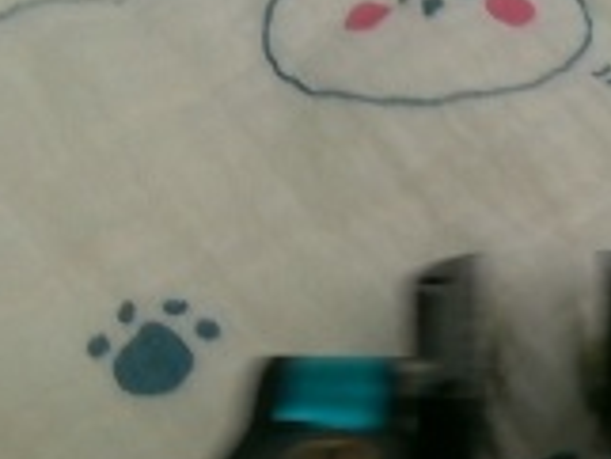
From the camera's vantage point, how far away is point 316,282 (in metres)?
0.101

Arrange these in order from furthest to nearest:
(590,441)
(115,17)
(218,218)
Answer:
(115,17) > (218,218) > (590,441)

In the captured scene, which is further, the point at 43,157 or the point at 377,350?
the point at 43,157

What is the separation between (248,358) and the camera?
98 millimetres

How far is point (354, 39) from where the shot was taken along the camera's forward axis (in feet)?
0.399

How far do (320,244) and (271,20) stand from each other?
0.040 m

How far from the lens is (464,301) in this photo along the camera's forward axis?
86 millimetres

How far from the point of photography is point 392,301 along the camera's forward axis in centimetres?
9.8

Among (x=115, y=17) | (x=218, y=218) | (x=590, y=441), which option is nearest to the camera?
(x=590, y=441)

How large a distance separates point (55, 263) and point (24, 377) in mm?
14

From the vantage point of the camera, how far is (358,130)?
11.2 cm

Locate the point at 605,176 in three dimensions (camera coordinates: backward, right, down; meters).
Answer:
(-0.101, 0.038, -0.007)

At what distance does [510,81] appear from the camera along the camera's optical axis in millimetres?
113

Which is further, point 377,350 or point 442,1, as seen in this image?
point 442,1

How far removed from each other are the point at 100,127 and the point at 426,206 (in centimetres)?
4.6

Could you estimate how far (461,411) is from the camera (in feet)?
0.234

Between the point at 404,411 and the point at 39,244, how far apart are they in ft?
0.184

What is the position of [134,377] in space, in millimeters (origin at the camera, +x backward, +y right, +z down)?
(-99, -19, 17)

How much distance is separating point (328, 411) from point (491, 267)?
0.108 ft

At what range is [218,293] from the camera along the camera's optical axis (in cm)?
10.3

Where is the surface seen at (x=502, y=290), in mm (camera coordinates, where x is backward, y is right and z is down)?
(-96, 24, 7)

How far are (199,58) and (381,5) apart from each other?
0.028 m

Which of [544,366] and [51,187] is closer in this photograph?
[544,366]
